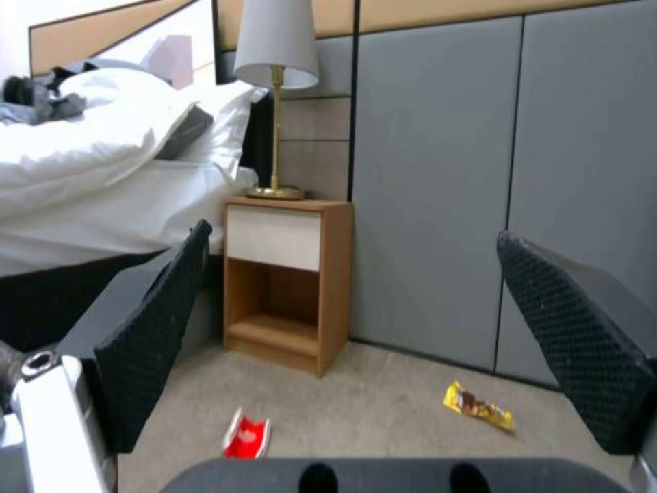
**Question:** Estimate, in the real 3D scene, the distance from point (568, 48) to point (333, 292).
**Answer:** ~35.6 inches

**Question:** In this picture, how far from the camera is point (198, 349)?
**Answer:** ~46.0 inches

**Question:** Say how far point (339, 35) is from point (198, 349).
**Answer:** ~39.2 inches

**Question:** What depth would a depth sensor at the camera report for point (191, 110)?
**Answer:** ~43.5 inches

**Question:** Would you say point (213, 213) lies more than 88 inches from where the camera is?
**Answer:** Nope

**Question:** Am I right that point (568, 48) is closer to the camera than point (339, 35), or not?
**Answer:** Yep

